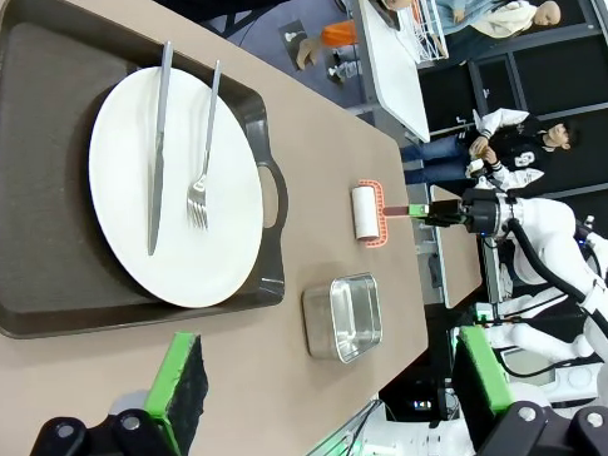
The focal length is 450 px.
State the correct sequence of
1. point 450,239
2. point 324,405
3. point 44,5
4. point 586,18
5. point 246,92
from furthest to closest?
1. point 586,18
2. point 450,239
3. point 324,405
4. point 246,92
5. point 44,5

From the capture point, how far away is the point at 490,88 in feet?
12.582

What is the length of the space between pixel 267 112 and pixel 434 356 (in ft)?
5.946

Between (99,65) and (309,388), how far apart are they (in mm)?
512

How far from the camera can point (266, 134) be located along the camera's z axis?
60.8 centimetres

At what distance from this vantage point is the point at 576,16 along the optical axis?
327.1 centimetres

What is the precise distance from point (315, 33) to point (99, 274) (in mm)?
2844

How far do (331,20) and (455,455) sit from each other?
3039 millimetres

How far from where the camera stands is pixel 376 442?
105.1 centimetres

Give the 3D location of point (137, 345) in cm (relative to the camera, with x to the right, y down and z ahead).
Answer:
(-15.7, 11.0, 39.9)

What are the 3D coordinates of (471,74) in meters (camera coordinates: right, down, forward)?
(1.569, -1.438, 3.903)

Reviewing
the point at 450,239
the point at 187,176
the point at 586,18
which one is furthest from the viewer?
the point at 586,18

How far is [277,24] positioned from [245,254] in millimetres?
2292

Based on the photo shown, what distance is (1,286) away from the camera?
0.291m

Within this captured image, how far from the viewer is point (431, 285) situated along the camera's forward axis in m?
2.020

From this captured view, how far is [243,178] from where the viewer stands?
0.553 meters

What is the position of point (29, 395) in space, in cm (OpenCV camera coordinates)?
(-21.3, 13.0, 29.2)

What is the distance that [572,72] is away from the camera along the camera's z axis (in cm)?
341.0

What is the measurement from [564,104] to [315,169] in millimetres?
3688

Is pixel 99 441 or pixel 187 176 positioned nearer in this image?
pixel 99 441

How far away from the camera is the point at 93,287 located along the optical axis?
36.8 centimetres

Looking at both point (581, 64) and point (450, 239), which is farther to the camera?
point (581, 64)

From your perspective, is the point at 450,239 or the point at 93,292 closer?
the point at 93,292
